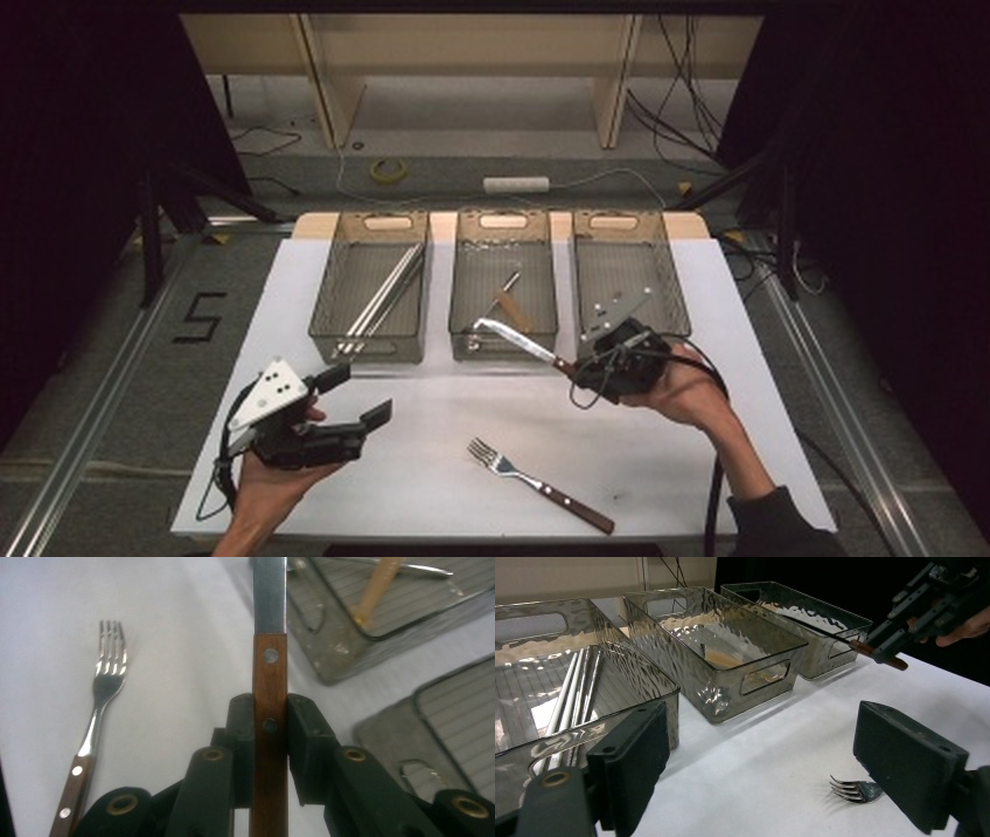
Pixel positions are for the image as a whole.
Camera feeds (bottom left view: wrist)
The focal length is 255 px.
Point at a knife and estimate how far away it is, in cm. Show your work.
Position in the image: (269, 674)
Edge pixels: (254, 697), (286, 697)
Apparent span = 286 - 254 = 32 px
True span ≈ 1.1 cm
Distance = focal length × true span / apparent span = 255 × 1.1 / 32 = 8.8 cm
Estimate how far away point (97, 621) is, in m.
0.221
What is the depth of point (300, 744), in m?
0.073
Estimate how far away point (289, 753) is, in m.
0.087
